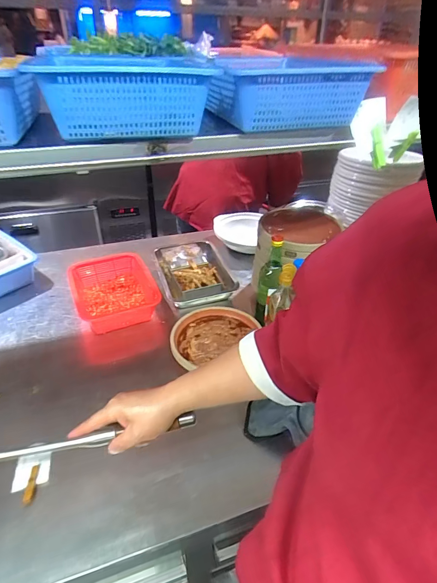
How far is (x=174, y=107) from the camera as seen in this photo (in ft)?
1.428

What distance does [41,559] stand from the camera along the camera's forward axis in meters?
0.537

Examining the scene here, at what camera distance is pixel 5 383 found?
2.592 feet

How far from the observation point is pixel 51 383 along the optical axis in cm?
79.8

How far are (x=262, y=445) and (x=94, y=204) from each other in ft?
6.701

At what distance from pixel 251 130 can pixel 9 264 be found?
0.870 metres

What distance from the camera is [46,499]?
600 millimetres

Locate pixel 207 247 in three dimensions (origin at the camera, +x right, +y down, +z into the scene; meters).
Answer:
(-0.038, -0.156, 1.266)

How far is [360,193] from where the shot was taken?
142.3 centimetres

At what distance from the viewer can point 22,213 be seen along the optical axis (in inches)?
86.92

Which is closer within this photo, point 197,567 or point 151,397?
point 151,397

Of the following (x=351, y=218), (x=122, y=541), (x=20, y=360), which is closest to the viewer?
(x=122, y=541)

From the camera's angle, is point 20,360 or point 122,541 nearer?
point 122,541

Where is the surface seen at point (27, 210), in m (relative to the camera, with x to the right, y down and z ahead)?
(-1.176, -0.498, 2.197)

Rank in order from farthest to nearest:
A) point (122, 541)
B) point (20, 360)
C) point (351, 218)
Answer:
point (351, 218) → point (20, 360) → point (122, 541)

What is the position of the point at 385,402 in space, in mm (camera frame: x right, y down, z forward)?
(107, 71, 230)

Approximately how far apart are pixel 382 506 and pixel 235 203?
1.565m

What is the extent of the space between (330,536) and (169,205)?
62.71 inches

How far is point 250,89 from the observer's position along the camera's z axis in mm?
457

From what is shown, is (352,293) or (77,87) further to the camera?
(77,87)

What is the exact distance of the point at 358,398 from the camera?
0.818 ft

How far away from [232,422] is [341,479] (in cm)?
47.6

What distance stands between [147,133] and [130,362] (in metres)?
0.603
